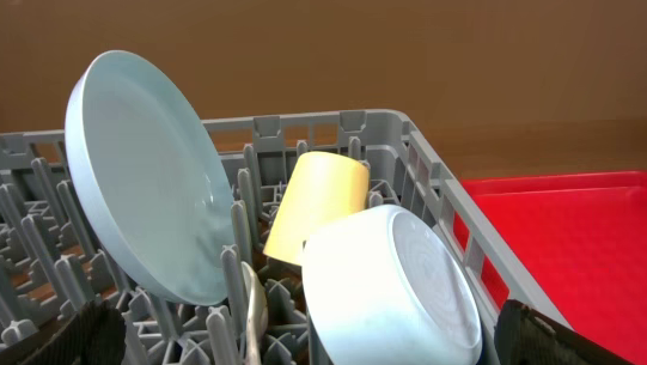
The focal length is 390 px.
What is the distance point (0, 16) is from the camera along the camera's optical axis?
0.516 m

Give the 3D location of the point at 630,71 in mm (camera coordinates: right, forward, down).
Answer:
(474, 610, -172)

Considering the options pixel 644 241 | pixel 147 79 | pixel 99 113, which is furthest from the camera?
pixel 644 241

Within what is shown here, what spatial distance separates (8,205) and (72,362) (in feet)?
1.314

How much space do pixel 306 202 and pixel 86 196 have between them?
0.456 feet

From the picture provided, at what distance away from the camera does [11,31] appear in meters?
0.526

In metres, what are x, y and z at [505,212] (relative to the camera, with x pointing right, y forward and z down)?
(0.195, 0.423, 0.032)

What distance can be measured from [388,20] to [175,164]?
1.262ft

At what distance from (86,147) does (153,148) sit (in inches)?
4.16

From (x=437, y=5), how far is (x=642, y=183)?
0.337m

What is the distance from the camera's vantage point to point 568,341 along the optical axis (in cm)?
7.2

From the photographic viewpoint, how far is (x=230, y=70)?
0.573 metres

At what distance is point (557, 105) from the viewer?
2.069 ft

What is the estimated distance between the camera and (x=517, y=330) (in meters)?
0.087

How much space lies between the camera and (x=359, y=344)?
0.609 ft

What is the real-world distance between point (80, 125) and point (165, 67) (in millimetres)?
416

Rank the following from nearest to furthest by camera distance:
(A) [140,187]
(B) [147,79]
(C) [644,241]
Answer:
(A) [140,187], (B) [147,79], (C) [644,241]

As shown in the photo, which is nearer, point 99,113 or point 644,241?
point 99,113

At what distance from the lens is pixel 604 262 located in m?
0.352

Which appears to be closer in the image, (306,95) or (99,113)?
(99,113)

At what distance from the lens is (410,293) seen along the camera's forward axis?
185 mm

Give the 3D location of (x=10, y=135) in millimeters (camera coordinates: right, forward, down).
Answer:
(-340, 405, -51)

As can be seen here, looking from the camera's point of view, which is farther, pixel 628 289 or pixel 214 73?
pixel 214 73
